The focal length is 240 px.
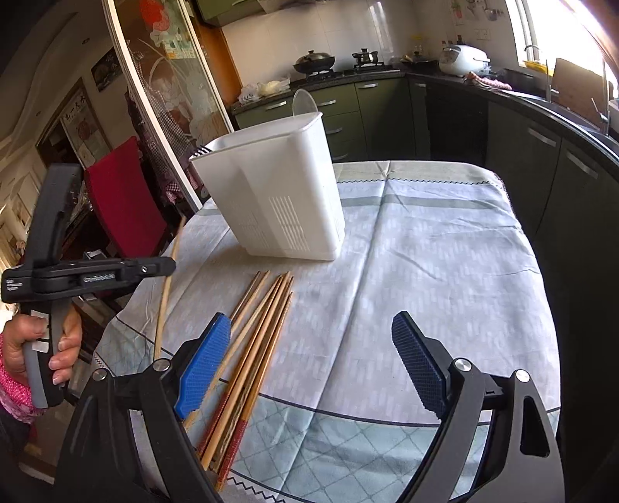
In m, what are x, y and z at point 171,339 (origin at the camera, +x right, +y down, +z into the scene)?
(-0.176, 0.109, 0.259)

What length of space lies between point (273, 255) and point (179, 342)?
0.168 meters

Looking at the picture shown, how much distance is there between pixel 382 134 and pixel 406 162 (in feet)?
4.659

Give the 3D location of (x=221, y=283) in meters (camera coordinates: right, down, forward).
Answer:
(-0.116, 0.037, 0.306)

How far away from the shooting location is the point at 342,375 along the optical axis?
0.184m

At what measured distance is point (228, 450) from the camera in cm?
14.8

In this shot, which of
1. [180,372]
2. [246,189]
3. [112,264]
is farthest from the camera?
[246,189]

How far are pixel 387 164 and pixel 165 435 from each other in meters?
0.470

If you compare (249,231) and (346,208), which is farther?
(346,208)

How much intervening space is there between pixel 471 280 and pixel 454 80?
1.160 meters

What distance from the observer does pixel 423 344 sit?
0.082 metres

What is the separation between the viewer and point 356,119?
4.866 ft

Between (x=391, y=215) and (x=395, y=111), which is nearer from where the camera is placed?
(x=391, y=215)

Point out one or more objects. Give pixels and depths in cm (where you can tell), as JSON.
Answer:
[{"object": "pale checked tablecloth", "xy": [426, 251], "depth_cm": 24.9}, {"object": "holder", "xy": [279, 193], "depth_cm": 22.2}, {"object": "clear plastic spoon", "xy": [304, 102]}, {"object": "red-backed chair", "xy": [120, 193], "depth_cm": 80.3}]

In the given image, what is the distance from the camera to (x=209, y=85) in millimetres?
1156

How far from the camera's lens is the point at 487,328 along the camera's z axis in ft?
0.546

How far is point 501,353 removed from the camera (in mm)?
145

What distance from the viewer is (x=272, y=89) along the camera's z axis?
1487 mm
